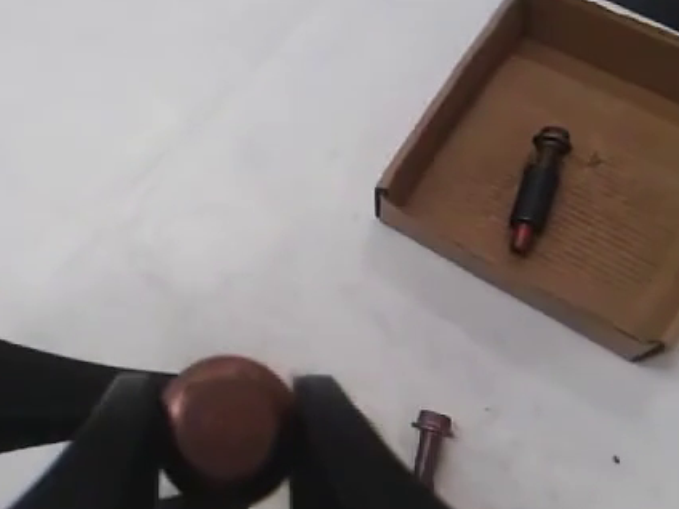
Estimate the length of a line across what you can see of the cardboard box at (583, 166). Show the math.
Actual size ~ 16.3 cm
Edge pixels: (512, 295), (660, 29)
Apparent size = sqrt((660 - 512)**2 + (295 - 29)**2) = 304 px
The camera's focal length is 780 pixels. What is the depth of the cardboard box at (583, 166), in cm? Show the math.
Depth = focal length * actual size / apparent size = 780 * 16.3 / 304 = 41.8 cm
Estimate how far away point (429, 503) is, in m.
0.08
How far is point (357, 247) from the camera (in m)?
0.44
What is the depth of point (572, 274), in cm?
41.2
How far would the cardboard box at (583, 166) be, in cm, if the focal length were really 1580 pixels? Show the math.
Depth = focal length * actual size / apparent size = 1580 * 16.3 / 304 = 84.7 cm
